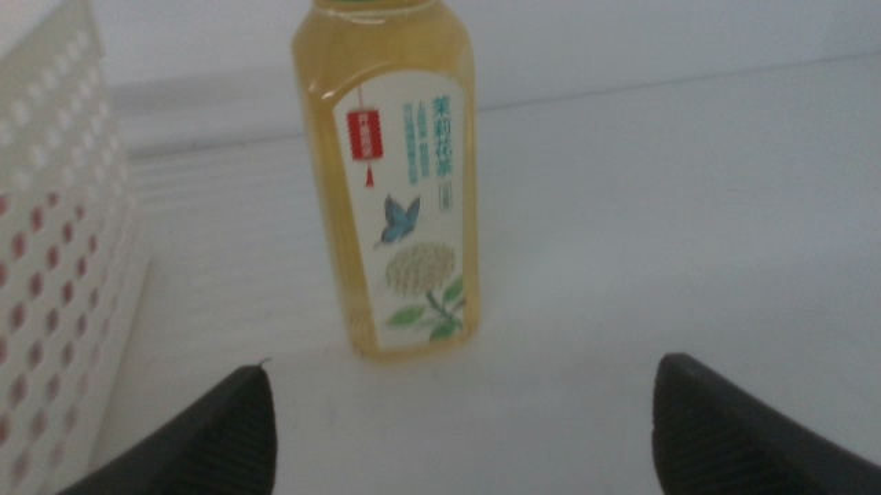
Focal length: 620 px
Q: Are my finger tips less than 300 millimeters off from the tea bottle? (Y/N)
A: Y
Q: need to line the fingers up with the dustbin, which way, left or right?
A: left
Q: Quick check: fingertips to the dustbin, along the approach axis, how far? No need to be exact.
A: ~132 millimeters
